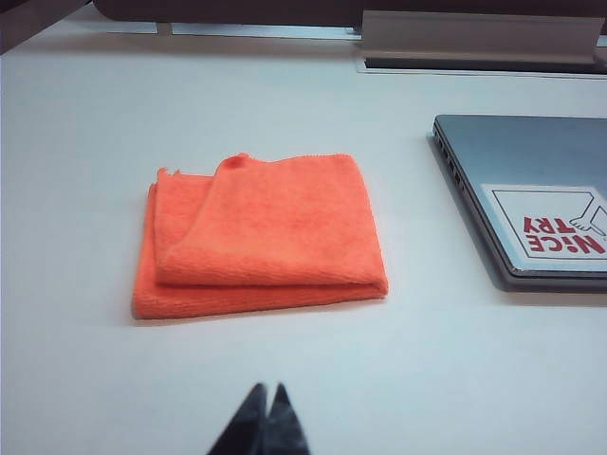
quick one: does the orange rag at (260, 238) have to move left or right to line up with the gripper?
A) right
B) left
A
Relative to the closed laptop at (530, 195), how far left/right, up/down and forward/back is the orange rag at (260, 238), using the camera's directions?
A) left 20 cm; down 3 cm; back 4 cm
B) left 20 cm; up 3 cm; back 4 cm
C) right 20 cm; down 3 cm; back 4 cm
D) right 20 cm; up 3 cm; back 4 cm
A
